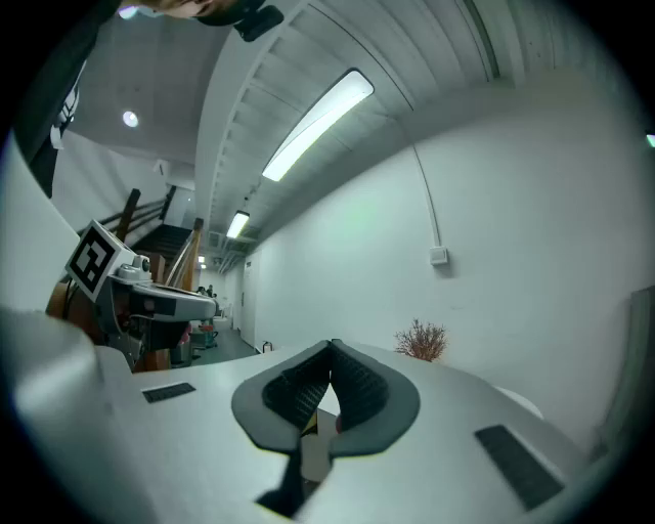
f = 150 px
depth from camera for pixel 212,220
(1) 293.7 centimetres
(2) 611.7 centimetres
(1) 293.7 centimetres

Order pixel 267,184 and pixel 285,161 by distance to the camera: which is closest?
(1) pixel 285,161
(2) pixel 267,184
(1) pixel 285,161

What's the z-distance of pixel 467,308 from the camera?
(1) 30.0 centimetres
(2) 7.7 centimetres
(3) 15.2 centimetres
(4) 59.1 centimetres
(4) 59.1 centimetres

depth from camera for pixel 464,308
(1) 6.0 centimetres
(2) 60.2 centimetres
(3) 28.0 centimetres
(4) 13.0 centimetres
(2) 60.2 centimetres

How far away does pixel 280,147 sit from the point where this was shot?
(1) 226.2 centimetres
(2) 106.5 centimetres
(3) 50.1 centimetres
(2) 106.5 centimetres

How far away from the viewer does pixel 375,312 sit?
(1) 98.5 centimetres
(2) 64.7 centimetres
(1) 98.5 centimetres

